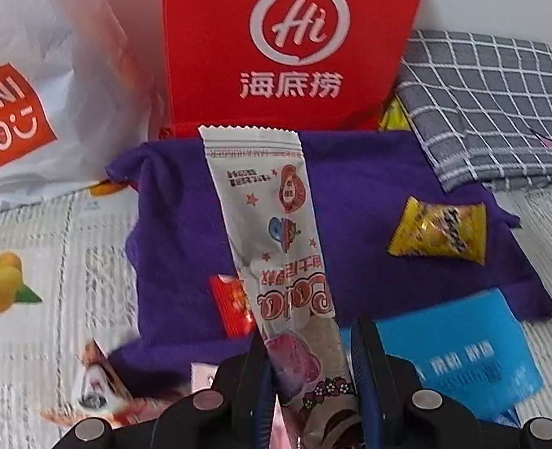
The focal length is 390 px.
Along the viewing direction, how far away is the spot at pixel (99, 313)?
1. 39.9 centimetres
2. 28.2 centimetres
2
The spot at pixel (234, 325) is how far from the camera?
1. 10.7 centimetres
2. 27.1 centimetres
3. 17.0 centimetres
2
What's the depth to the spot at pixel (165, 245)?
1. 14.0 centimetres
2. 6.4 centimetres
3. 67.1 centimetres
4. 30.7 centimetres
4
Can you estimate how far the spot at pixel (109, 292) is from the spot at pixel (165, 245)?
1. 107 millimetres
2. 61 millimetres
2
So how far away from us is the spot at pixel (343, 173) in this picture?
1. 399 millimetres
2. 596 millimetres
1
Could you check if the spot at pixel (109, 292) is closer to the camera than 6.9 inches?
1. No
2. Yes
1
